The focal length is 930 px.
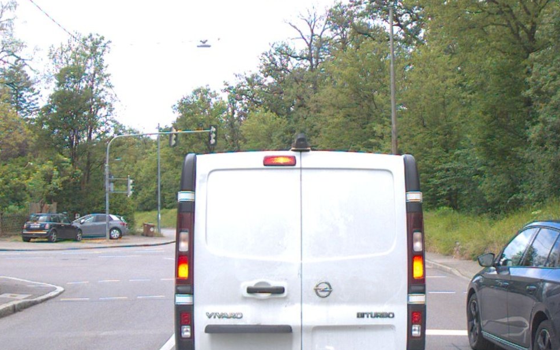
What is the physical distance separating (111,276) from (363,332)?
55.6 ft

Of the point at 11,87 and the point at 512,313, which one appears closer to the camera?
the point at 512,313

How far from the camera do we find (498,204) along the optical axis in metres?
39.0

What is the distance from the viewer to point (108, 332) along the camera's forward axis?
1216 cm

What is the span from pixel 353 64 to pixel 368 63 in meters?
1.37

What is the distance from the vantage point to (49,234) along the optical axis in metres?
46.6

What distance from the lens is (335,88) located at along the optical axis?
2897 inches

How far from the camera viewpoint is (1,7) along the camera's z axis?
67516 millimetres

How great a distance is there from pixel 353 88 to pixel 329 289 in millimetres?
62223

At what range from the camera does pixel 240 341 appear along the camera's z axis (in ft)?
21.3

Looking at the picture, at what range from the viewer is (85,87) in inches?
2757

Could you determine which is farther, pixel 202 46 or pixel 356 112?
pixel 356 112

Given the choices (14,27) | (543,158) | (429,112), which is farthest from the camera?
(14,27)

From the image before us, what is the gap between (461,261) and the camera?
25627 mm

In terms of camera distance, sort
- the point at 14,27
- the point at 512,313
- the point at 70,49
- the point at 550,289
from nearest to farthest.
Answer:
the point at 550,289 → the point at 512,313 → the point at 14,27 → the point at 70,49

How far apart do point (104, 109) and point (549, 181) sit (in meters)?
44.5

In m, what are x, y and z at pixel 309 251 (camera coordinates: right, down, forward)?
(0.21, 0.51, 6.51)

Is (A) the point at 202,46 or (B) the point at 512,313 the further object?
(A) the point at 202,46

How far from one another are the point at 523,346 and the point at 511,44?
96.9 feet

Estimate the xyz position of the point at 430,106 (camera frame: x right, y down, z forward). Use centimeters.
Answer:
(722, -311, 4457)

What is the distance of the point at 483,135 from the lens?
114 ft

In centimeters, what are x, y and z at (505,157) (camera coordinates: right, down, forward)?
(845, -64, 3473)

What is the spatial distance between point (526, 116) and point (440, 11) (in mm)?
4844
